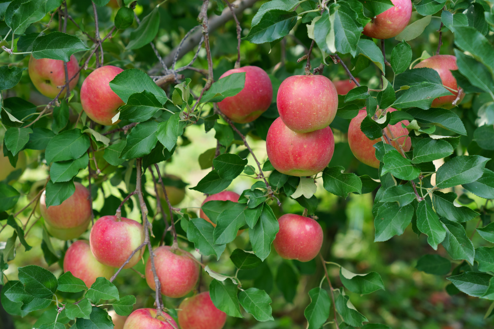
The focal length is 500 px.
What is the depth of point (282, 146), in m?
0.662
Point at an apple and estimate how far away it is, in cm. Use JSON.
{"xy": [299, 149], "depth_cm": 64.8}
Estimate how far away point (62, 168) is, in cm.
71.6
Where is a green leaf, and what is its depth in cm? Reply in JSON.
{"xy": [460, 171], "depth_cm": 58.6}
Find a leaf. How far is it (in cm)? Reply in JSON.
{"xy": [57, 46], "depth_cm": 66.7}
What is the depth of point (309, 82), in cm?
61.7
